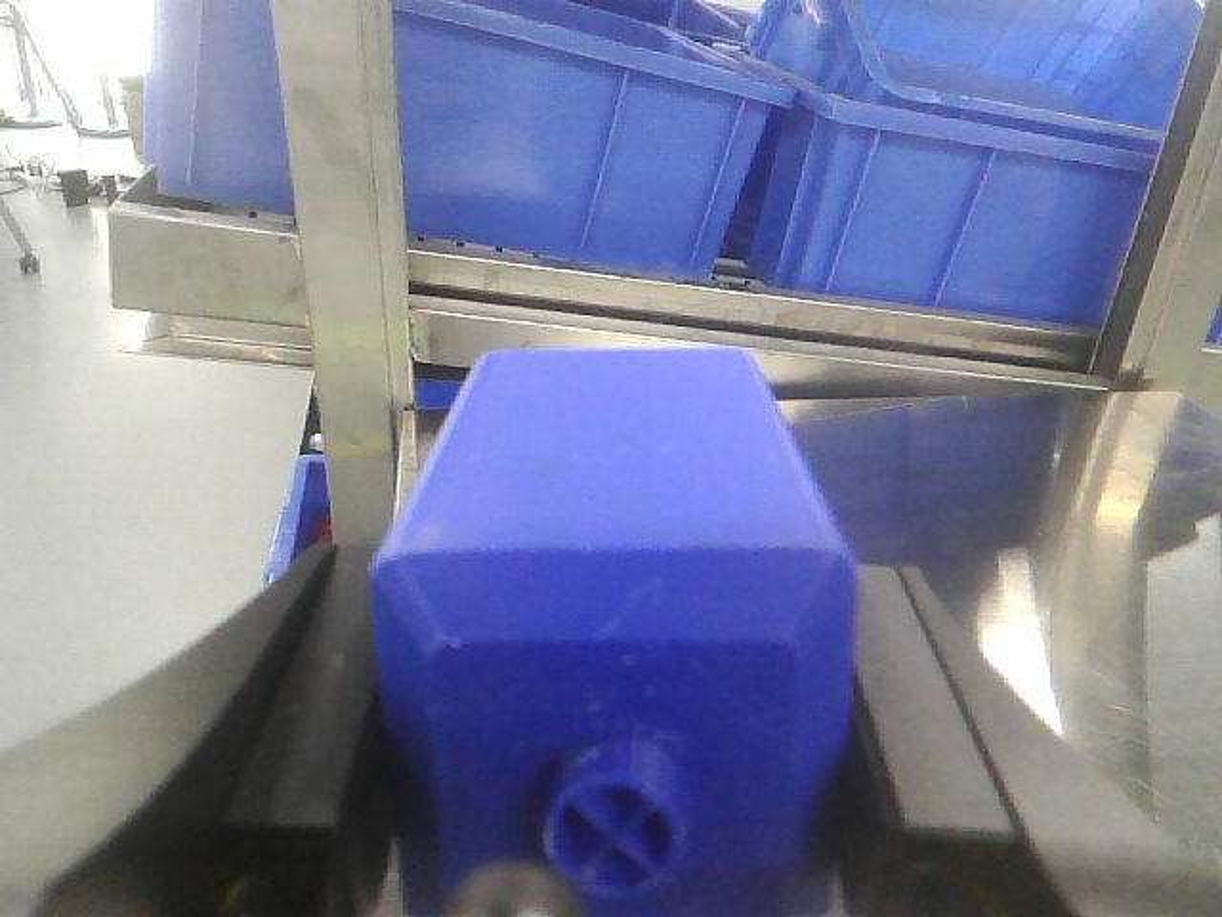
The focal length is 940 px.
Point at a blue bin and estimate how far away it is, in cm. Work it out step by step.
Location: (898, 205)
Opposite edges: (937, 306), (966, 121)
Span in pixels = √((966 − 937)² + (306 − 121)²) = 187 px
Actual span ≈ 14.6 cm
Depth = focal length × actual span ÷ span in pixels = 940 × 14.6 ÷ 187 = 73.4 cm
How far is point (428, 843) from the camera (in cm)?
8.6
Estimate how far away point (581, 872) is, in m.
0.080
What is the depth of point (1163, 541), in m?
0.562
